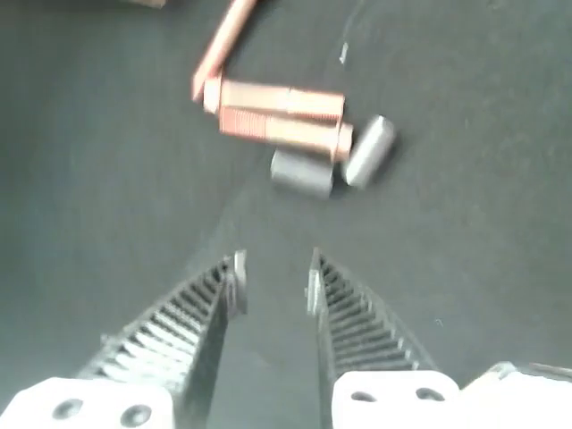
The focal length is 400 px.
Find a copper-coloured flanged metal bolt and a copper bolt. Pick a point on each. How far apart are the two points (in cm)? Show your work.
Copper-coloured flanged metal bolt: at (223, 93), depth: about 21.4 cm
Copper bolt: at (315, 138), depth: about 21.2 cm
Difference across the image: about 5.4 cm
Depth difference = 21.4 - 21.2 = 0.2 cm
Distance = sqrt(difference across the image^2 + depth difference^2) = sqrt(5.4^2 + 0.2^2) = 5.4 cm
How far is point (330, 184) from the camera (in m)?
0.22
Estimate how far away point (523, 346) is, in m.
0.25
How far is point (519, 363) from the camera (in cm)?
25.4
